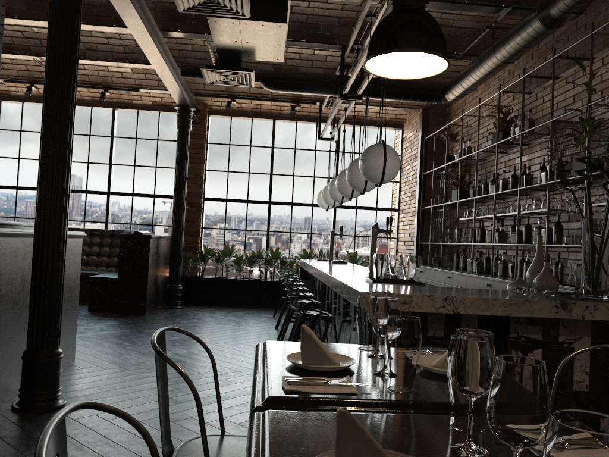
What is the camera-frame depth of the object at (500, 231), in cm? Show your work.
Opposite edges: (503, 219), (500, 243)
Real span across the view ~ 28.0 cm
Span in the image = sqrt((503 - 500)**2 + (243 - 219)**2) = 24 px
Focal length ~ 530 px
Distance from the camera = focal length * real span / span in the image = 530 * 28.0 / 24 = 618.3 cm
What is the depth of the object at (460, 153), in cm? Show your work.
Opposite edges: (463, 145), (455, 160)
Real span across the view ~ 24.2 cm
Span in the image = sqrt((463 - 455)**2 + (160 - 145)**2) = 17 px
Distance from the camera = focal length * real span / span in the image = 530 * 24.2 / 17 = 754.5 cm
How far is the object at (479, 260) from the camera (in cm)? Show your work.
Opposite edges: (479, 250), (479, 273)
Real span across the view ~ 28.9 cm
Span in the image = 273 - 250 = 23 px
Distance from the camera = focal length * real span / span in the image = 530 * 28.9 / 23 = 666.0 cm
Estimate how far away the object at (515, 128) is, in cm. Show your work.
Opposite edges: (517, 115), (513, 142)
Real span across the view ~ 31.0 cm
Span in the image = sqrt((517 - 513)**2 + (142 - 115)**2) = 27 px
Distance from the camera = focal length * real span / span in the image = 530 * 31.0 / 27 = 608.5 cm
